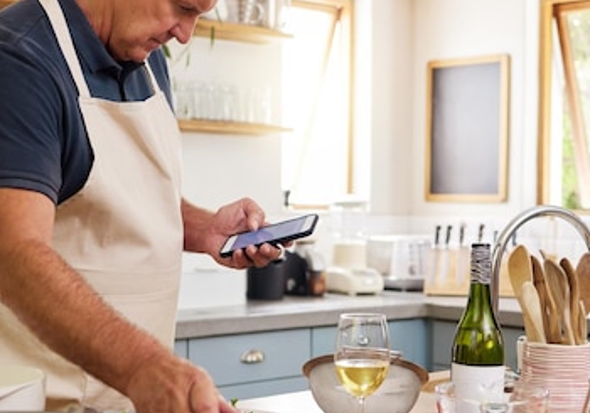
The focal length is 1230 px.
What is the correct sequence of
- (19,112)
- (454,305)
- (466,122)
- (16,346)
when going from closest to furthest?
(19,112), (16,346), (454,305), (466,122)

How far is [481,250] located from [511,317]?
245cm

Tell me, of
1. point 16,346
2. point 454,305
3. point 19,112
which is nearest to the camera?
point 19,112

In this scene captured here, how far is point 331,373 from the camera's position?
2.29 metres

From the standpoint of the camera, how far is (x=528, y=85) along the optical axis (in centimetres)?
549

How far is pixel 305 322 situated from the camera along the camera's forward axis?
177 inches

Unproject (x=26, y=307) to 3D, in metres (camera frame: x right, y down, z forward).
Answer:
(-0.40, 0.15, 1.80)

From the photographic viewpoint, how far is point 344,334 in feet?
6.91

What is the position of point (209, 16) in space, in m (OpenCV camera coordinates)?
(-0.32, -0.73, 4.70)

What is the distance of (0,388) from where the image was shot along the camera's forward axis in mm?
1637

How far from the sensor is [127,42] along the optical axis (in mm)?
2428

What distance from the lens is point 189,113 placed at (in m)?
4.68

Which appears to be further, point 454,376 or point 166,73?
point 166,73

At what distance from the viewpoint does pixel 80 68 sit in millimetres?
2365

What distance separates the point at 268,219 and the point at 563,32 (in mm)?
1587

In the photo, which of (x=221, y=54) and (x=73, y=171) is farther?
(x=221, y=54)

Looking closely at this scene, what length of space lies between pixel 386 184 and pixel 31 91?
3.84 m

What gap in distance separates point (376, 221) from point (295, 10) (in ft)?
3.45

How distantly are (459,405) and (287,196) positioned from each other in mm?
3488

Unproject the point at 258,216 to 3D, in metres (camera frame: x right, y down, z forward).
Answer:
(-0.08, 0.02, 2.61)

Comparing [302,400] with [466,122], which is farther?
[466,122]

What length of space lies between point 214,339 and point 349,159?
6.13 feet

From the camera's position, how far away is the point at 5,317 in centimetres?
250
